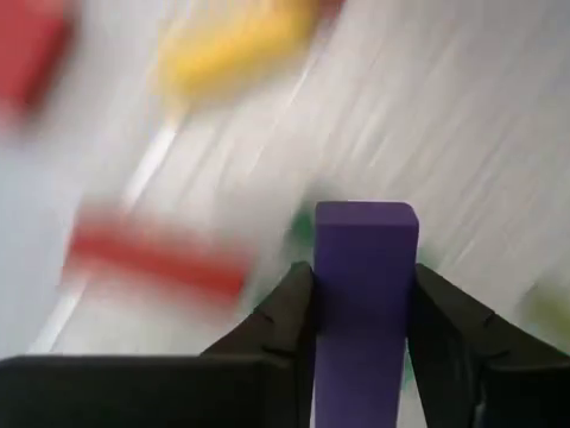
Q: The spot at pixel (168,297) vs the purple bar @ (365,297), which is nearer the lens?
A: The purple bar @ (365,297) is nearer the lens.
Q: So how far is the spot at pixel (154,189) from the purple bar @ (365,297)? No need to be exact.
A: approx 13 cm
Q: How far off is the spot at pixel (292,146) from the spot at pixel (228,193)? No need to be exact.
A: ~4 cm
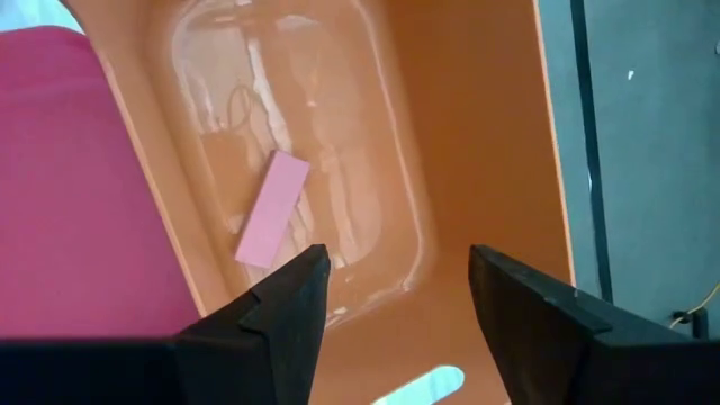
Q: The spot at pixel (404,188) vs the pink bar @ (272,210), which is nearer the lens?
A: The pink bar @ (272,210) is nearer the lens.
Q: So how far is the pink bar @ (272,210) from the spot at pixel (655,304)? No need to be exact.
A: approx 235 cm
Q: How far off is the spot at pixel (399,65) from the spot at pixel (97,102)? No need to be exact.
A: ~19 cm
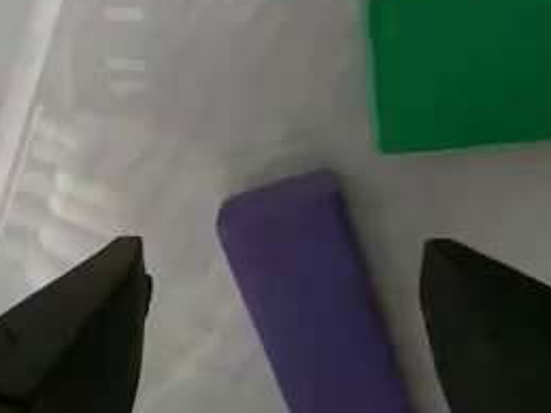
Q: The spot at pixel (47,7) vs the spot at pixel (60,282), which is nearer the lens?
A: The spot at pixel (60,282) is nearer the lens.
Q: So how far is the purple bar @ (324,341) from the spot at pixel (49,269)? No need to be exact.
A: approx 6 cm
Q: How far off is the spot at pixel (18,237) from the spot at pixel (60,282)? No need to be exact.
A: ~7 cm
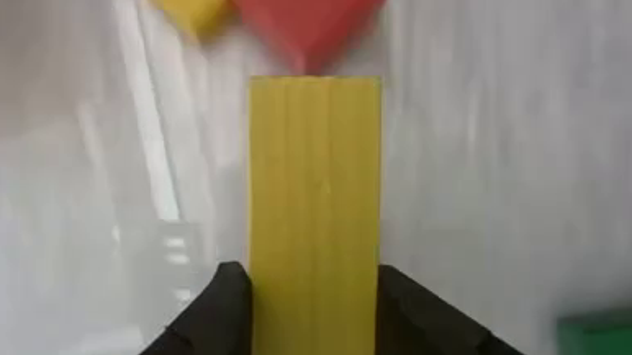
Q: The spot at pixel (244,69) vs the long yellow bar @ (315,200), which is nearer the lens?
A: The long yellow bar @ (315,200) is nearer the lens.
Q: So how far is the spot at pixel (233,231) from the long yellow bar @ (315,200)? No need to be exact.
A: approx 6 cm
Q: How far off is the spot at pixel (405,262) from the spot at pixel (523,26)? No need to be exact.
A: ~7 cm
